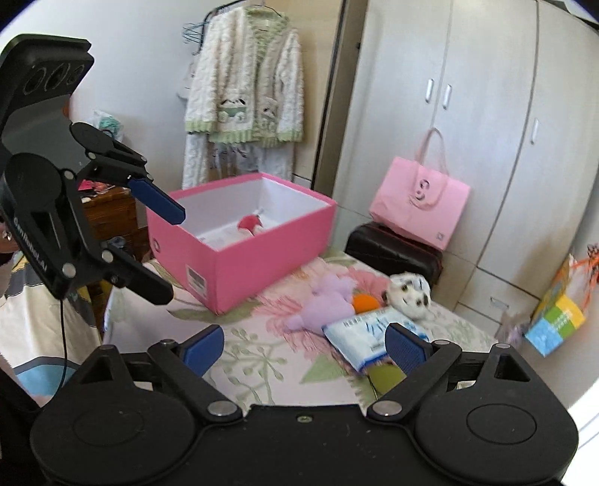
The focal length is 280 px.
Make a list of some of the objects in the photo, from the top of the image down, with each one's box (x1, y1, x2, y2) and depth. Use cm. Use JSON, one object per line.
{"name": "white fluffy cardigan", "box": [185, 7, 304, 147], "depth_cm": 94.8}
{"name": "pink tote bag", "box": [370, 128, 470, 250], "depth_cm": 90.4}
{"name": "pink box", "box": [147, 173, 336, 314], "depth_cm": 42.1}
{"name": "wooden drawer cabinet", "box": [83, 188, 149, 329], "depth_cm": 104.6}
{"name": "red toy", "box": [237, 214, 263, 235], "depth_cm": 51.6}
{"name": "purple plush toy", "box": [286, 273, 357, 335], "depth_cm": 38.2}
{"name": "white black plush toy", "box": [383, 273, 431, 321], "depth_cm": 39.8}
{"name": "orange plush toy", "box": [352, 294, 381, 314], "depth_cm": 39.4}
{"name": "blue white packet", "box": [323, 306, 429, 373], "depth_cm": 32.7}
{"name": "olive green object", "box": [367, 364, 406, 396], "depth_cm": 29.8}

